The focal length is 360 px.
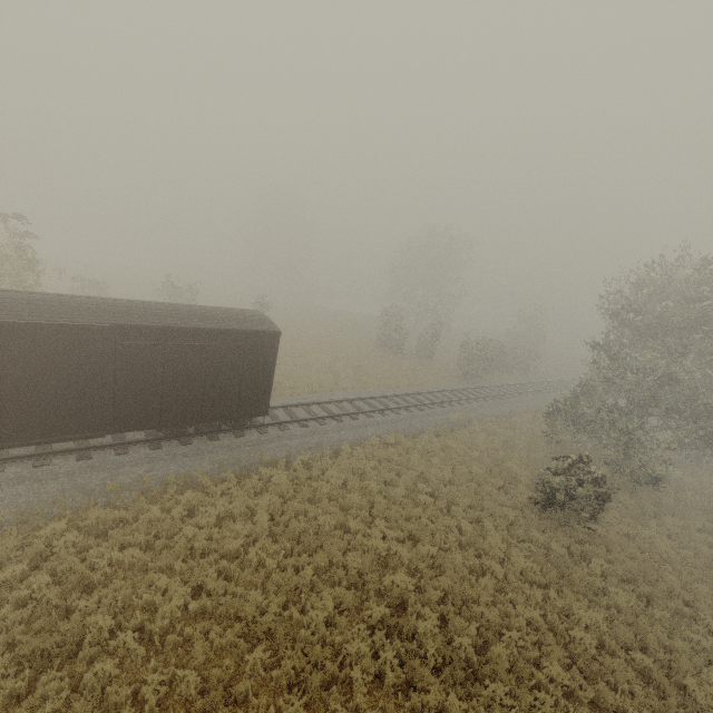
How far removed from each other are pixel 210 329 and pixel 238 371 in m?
2.02

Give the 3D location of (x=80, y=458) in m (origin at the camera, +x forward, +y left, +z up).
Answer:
(11.59, 8.97, -3.32)

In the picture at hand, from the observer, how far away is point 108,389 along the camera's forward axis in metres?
10.9

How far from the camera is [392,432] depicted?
1783 centimetres

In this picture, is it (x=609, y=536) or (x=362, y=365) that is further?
(x=362, y=365)

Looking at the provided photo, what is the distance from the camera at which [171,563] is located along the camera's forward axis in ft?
30.9

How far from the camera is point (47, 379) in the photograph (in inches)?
389

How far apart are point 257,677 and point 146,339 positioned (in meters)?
9.26

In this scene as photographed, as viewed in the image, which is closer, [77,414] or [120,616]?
[120,616]

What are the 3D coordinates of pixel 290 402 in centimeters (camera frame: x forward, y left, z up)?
(1911, 355, -248)

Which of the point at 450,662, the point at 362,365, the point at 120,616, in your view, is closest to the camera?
the point at 120,616

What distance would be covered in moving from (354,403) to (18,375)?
14467 mm

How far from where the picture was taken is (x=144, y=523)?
1002 centimetres

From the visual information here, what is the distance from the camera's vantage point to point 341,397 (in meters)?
21.4

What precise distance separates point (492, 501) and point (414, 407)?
25.6 ft

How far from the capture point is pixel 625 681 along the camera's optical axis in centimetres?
891

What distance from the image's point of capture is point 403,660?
8125 mm

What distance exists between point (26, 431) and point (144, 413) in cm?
288

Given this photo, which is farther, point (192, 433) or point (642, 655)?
point (192, 433)

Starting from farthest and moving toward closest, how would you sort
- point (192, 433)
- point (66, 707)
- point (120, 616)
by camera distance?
point (192, 433)
point (120, 616)
point (66, 707)

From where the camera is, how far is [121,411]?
11352 mm

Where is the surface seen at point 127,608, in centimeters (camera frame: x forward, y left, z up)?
(828, 532, -586)
